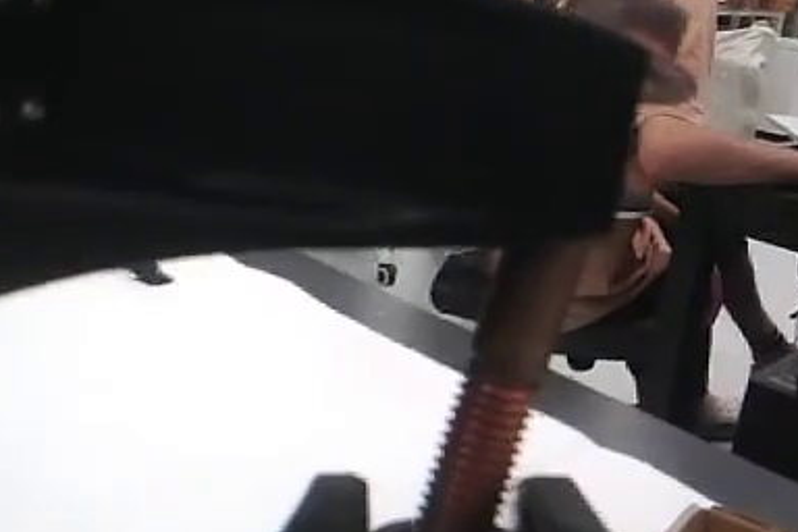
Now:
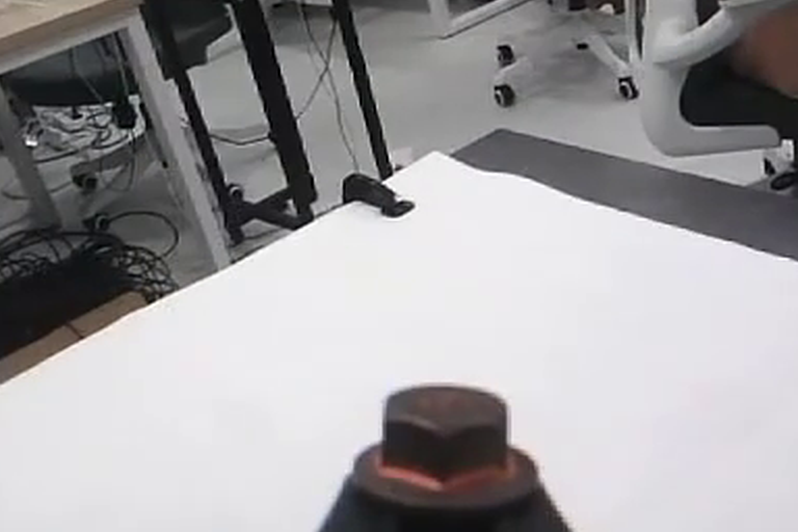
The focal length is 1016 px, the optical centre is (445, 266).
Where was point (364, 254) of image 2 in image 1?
[114, 311]
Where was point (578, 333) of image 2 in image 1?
[309, 416]
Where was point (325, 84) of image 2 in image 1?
hidden
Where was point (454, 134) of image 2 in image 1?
hidden
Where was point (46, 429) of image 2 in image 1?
out of view
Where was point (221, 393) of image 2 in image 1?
out of view
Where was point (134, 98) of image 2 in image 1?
out of view
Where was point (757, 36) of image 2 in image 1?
hidden
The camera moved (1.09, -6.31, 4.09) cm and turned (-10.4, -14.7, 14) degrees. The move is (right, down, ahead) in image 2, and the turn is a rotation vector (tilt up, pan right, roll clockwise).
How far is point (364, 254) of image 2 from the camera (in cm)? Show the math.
In image 1: (114, 311)
Lens distortion: small
Without the rotation = (114, 311) rotated by (10.4, 14.7, -14) degrees = (381, 173)
Shift in y = 173 - 254 = -81 px
Pixels from centre = 173 - 266 = -93 px
Depth = (focal length × move down - pixels from centre × move ahead) / shift = (1016 × (-6.31) - (-93) × 4.09) / (-81) = (-6410.96 - (-380.37)) / (-81) = -6030.59 / (-81) = 74.5 cm
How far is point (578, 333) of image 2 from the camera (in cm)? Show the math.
In image 1: (309, 416)
Lens distortion: small
Without the rotation = (309, 416) rotated by (10.4, 14.7, -14) degrees = (587, 228)
Shift in y = 228 - 333 = -105 px
Pixels from centre = 228 - 266 = -38 px
Depth = (focal length × move down - pixels from centre × move ahead) / shift = (1016 × (-6.31) - (-38) × 4.09) / (-105) = (-6410.96 - (-155.42)) / (-105) = -6255.54 / (-105) = 59.6 cm
